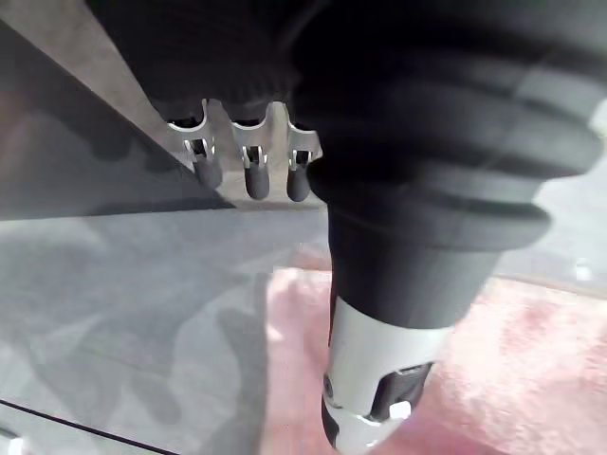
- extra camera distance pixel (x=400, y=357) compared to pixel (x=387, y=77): 2.4cm
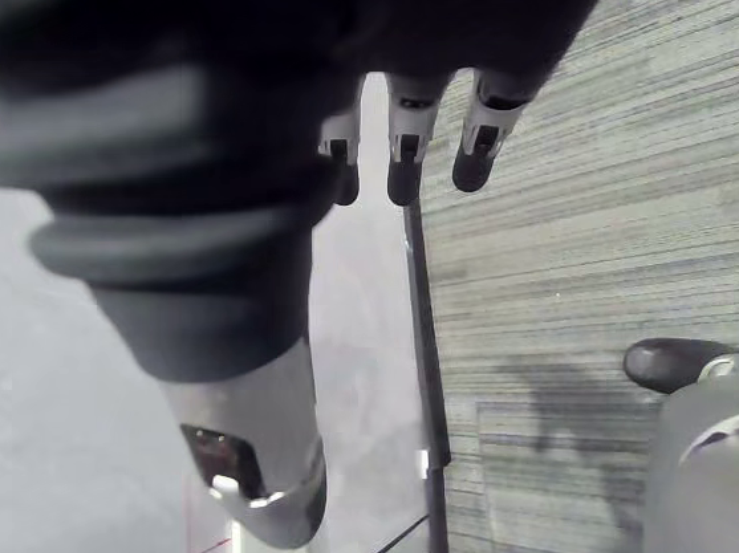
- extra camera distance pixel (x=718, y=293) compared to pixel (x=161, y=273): 46.4cm
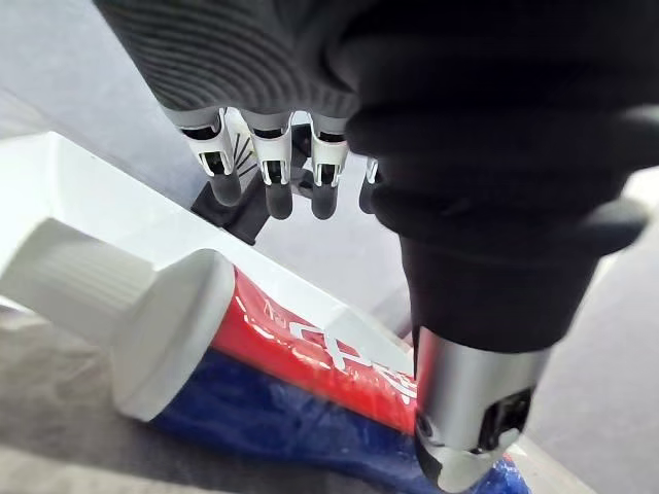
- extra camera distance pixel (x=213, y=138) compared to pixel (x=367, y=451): 3.5cm
